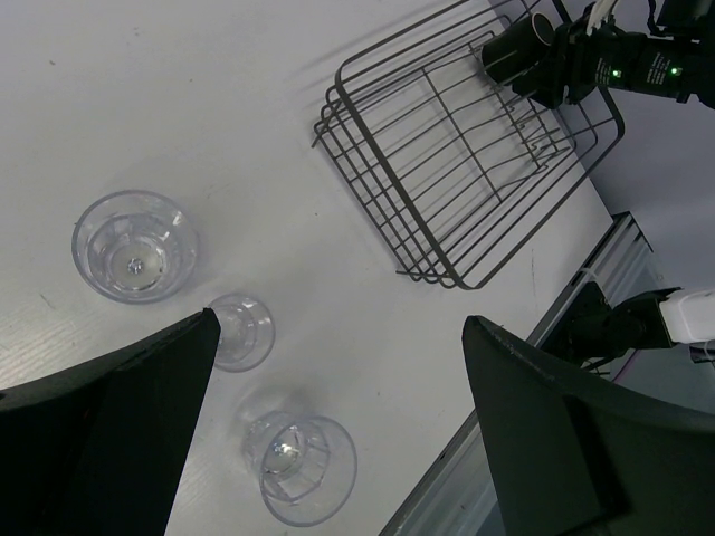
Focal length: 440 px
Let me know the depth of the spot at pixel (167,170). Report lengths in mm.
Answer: About 412mm
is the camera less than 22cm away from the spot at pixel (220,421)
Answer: Nope
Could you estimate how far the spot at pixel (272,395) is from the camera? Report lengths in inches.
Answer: About 17in
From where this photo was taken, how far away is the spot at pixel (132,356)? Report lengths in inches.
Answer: About 4in
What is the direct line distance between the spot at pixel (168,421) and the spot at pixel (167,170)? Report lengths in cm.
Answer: About 35cm
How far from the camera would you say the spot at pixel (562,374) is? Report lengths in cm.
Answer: About 9cm
